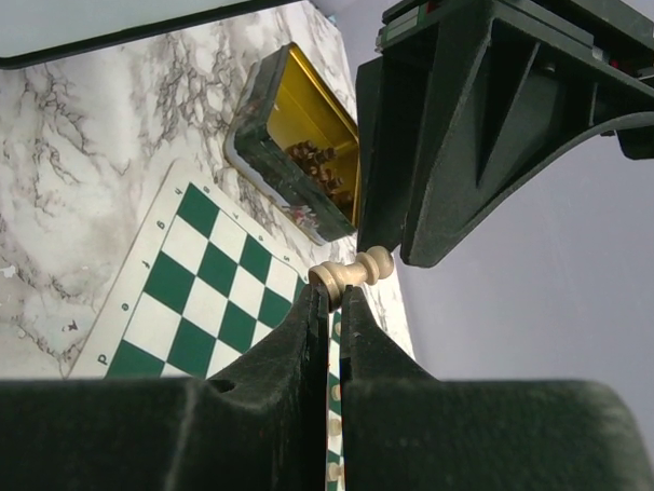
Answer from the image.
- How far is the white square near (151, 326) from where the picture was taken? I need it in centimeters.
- Approximately 33 cm.
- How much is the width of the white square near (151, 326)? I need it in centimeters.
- Approximately 3 cm.
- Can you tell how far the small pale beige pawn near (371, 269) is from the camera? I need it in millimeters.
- Approximately 151 mm.
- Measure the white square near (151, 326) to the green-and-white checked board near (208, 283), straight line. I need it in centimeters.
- Approximately 7 cm.
